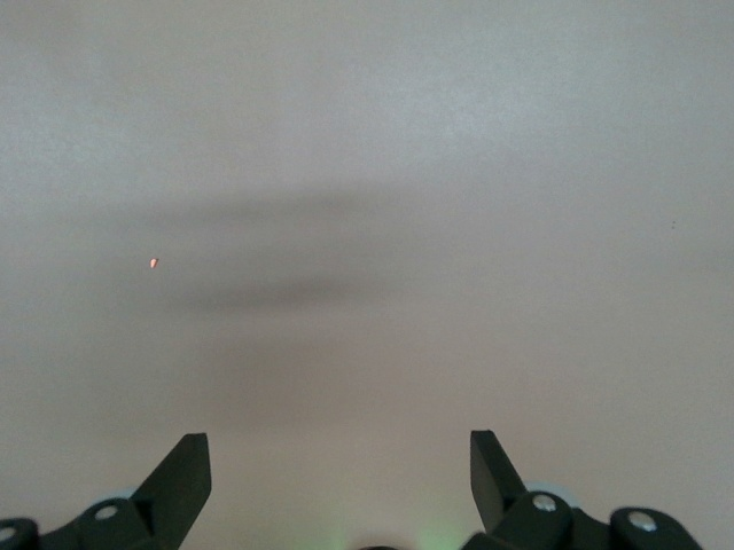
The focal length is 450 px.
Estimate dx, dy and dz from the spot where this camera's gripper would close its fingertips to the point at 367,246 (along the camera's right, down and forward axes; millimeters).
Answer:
(8, -97, 397)

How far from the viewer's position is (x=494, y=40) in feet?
1.602

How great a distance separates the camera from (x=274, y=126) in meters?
0.523

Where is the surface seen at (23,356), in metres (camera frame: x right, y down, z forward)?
(-0.489, 0.113, 0.621)

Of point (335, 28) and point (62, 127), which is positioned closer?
point (335, 28)

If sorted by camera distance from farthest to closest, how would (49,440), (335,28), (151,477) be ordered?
1. (49,440)
2. (335,28)
3. (151,477)

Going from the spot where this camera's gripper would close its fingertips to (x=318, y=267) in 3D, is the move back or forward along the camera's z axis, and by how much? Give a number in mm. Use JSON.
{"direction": "forward", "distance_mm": 407}

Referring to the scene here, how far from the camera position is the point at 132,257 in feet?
1.889

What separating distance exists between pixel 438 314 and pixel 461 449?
0.212 meters

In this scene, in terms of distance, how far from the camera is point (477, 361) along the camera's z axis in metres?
0.597

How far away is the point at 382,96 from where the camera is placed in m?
0.510

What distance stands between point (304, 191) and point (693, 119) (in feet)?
1.502

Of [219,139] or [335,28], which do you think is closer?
[335,28]

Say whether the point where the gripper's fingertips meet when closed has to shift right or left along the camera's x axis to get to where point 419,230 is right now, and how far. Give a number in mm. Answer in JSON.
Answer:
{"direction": "right", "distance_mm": 72}

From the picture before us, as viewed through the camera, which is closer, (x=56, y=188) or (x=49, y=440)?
(x=56, y=188)

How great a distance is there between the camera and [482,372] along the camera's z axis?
0.602 meters

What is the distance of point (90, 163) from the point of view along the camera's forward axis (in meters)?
0.543

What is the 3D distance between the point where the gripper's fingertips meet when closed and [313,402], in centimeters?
48.0

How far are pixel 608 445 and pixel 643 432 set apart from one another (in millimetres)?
51

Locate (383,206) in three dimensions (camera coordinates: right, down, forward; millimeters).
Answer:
(17, -86, 546)

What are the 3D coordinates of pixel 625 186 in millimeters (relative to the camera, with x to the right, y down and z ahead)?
(305, -108, 526)

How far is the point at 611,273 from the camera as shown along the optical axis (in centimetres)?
55.6

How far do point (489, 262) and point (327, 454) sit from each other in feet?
1.182

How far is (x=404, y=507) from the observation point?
670 millimetres

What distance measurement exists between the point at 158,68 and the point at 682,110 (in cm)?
60.3

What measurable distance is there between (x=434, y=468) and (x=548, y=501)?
0.593m

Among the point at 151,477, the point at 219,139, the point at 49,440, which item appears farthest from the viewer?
the point at 49,440
